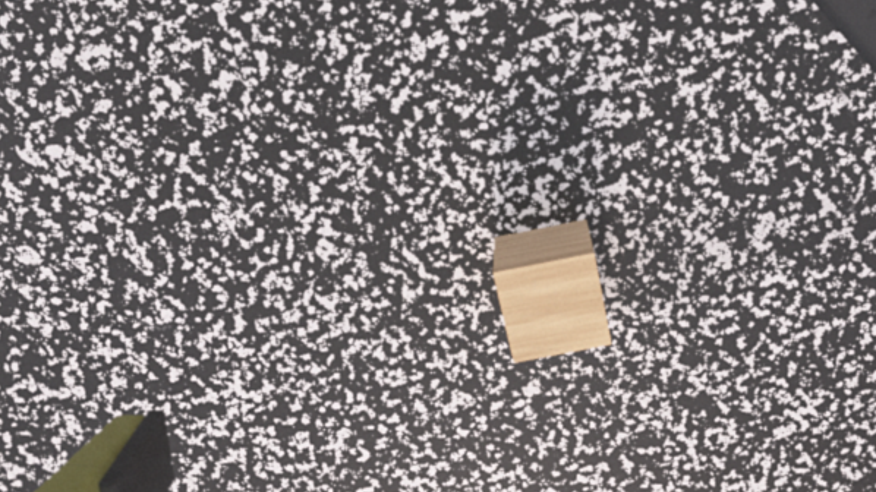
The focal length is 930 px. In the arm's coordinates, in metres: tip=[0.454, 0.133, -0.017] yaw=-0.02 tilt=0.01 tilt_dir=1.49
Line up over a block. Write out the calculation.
Block: pixel (550, 292)
Where the gripper would land: (529, 316)
Error right in the image ≈ 0.004 m
Error up in the image ≈ 0.005 m
Image right, in the arm's axes = (cos(yaw), sin(yaw)) = (cos(-0.02), sin(-0.02)) = (1.000, -0.020)
Image up, in the arm's axes = (-sin(yaw), cos(yaw)) = (0.020, 1.000)
Move = error right * image right + error up * image up = 0.004 * (1.000, -0.020) + 0.005 * (0.020, 1.000) = (0.004, 0.005) m
Target = tip + move = (0.454, 0.133) + (0.004, 0.005) = (0.458, 0.138) m
Distance to move = sqrt(0.004^2 + 0.005^2) = 0.006 m
Lined up already (within 0.02 m)? 0.006 < 0.02, so yes
